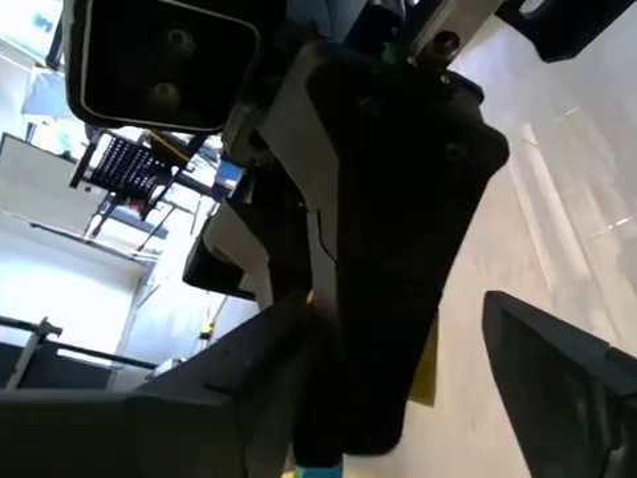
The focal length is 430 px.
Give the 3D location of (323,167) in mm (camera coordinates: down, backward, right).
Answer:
(-15, -89, 1)

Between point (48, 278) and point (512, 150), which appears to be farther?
point (48, 278)

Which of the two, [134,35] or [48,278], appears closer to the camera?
[134,35]

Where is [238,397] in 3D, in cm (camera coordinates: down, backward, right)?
(2.2, -6.1, -1.1)

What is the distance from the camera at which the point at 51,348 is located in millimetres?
3175

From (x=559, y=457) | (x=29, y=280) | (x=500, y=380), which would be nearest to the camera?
(x=559, y=457)

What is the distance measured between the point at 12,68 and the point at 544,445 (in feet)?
15.158

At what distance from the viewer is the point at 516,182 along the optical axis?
0.360 meters

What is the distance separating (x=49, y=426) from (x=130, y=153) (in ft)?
8.522

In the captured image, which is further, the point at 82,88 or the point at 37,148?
the point at 37,148

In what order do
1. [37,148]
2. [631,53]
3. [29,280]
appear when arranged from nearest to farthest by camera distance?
[631,53] < [37,148] < [29,280]

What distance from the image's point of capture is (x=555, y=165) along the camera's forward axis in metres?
0.335

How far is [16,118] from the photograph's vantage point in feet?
13.049

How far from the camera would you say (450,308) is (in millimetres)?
362

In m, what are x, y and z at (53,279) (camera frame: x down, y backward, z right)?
(0.438, -4.833, -2.835)

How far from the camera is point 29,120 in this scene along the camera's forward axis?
383.0 cm

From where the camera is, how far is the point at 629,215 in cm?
26.9

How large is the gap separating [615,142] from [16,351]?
3428 millimetres

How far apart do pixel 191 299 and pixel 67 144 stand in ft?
5.915

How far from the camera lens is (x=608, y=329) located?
0.251 m

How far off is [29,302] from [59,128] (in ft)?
6.207

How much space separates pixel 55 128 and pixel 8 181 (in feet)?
2.295

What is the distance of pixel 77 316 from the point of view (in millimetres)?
4806
